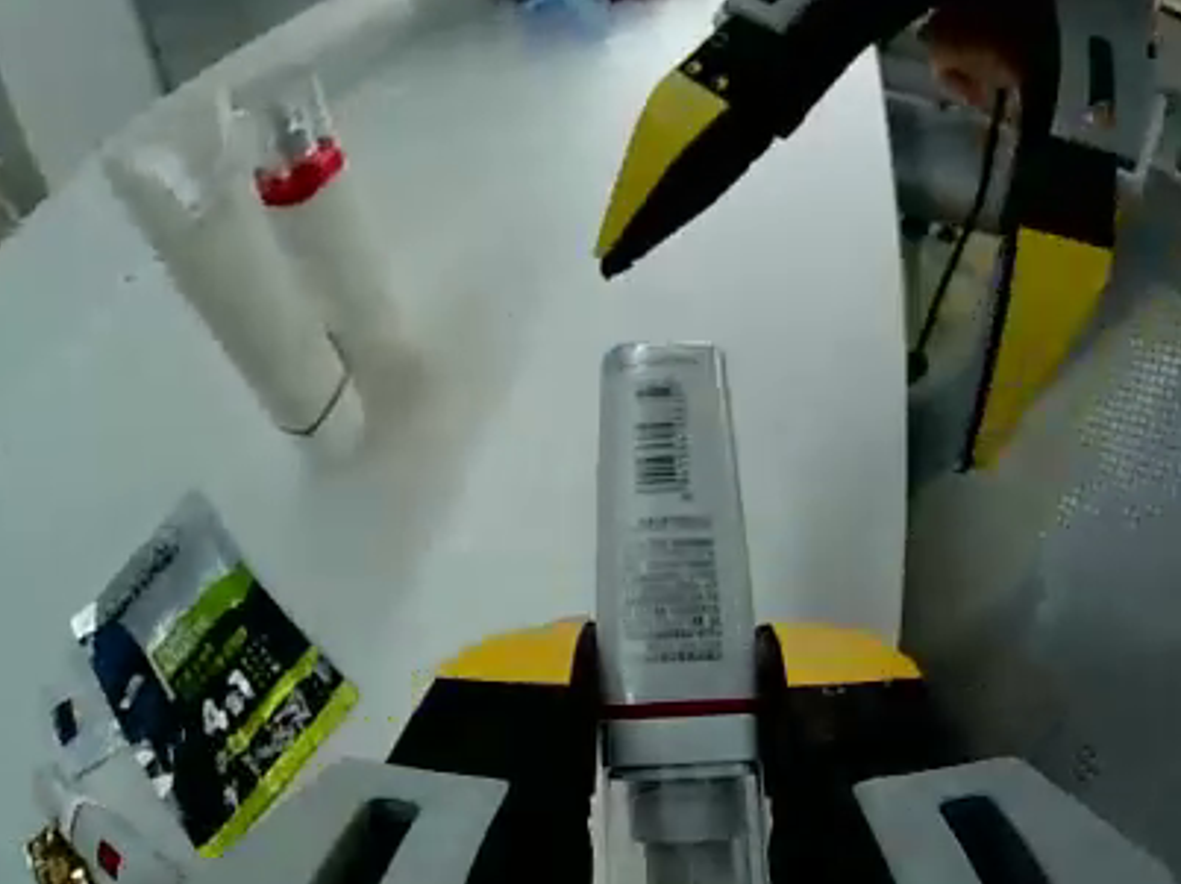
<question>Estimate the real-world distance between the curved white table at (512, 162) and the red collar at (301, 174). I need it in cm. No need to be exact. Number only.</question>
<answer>25</answer>
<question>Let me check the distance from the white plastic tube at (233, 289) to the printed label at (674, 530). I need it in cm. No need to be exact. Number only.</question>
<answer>19</answer>
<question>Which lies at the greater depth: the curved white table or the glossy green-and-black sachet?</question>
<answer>curved white table</answer>
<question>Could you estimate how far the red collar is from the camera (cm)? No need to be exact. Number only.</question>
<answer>22</answer>
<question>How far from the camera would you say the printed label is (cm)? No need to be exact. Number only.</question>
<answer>11</answer>
